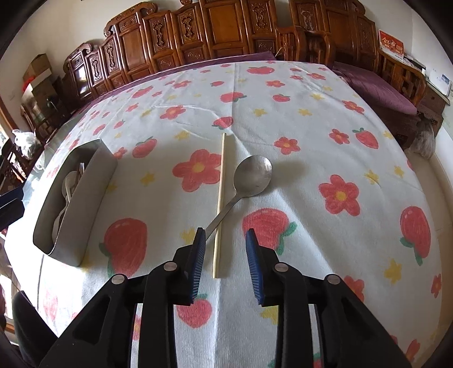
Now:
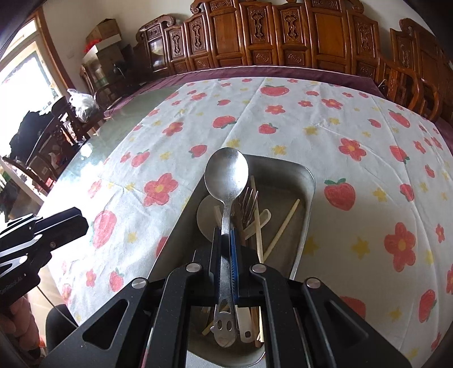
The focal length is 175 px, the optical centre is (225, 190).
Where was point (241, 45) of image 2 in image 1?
[147, 57]
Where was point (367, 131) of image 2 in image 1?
[200, 93]
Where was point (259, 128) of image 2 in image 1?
[115, 125]
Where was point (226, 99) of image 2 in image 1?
[108, 111]
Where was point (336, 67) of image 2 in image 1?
[233, 52]
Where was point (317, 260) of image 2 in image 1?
[114, 195]
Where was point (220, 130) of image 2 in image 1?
[95, 135]
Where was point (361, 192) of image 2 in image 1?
[163, 139]
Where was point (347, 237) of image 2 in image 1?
[138, 174]
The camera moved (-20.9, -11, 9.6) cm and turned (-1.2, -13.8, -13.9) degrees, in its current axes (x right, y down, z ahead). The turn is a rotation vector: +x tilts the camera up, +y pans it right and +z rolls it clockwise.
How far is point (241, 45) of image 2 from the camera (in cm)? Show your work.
In image 1: (147, 57)
Lens distortion: too large to triangulate
Depth ≈ 88.7 cm
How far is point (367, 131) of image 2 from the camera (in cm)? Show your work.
In image 1: (200, 93)
Lens distortion: too large to triangulate
Depth ≈ 25.6 cm
